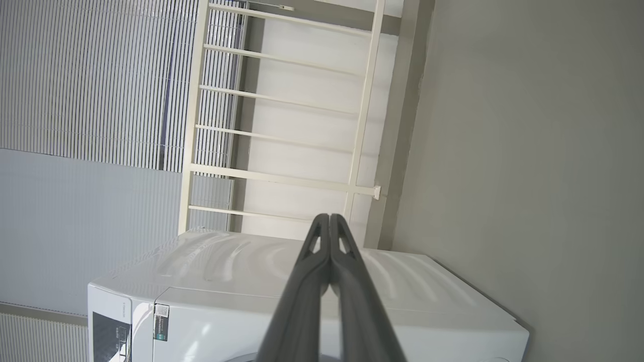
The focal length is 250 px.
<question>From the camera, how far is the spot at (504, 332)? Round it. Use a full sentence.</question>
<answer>Along the camera's viewing axis, the spot at (504, 332) is 42 cm out.</answer>
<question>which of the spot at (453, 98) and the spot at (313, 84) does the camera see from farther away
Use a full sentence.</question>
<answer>From the camera's viewpoint, the farther of the spot at (453, 98) and the spot at (313, 84) is the spot at (313, 84).</answer>
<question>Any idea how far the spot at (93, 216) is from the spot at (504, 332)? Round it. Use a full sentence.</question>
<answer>The spot at (504, 332) lies at a distance from the spot at (93, 216) of about 149 cm.</answer>
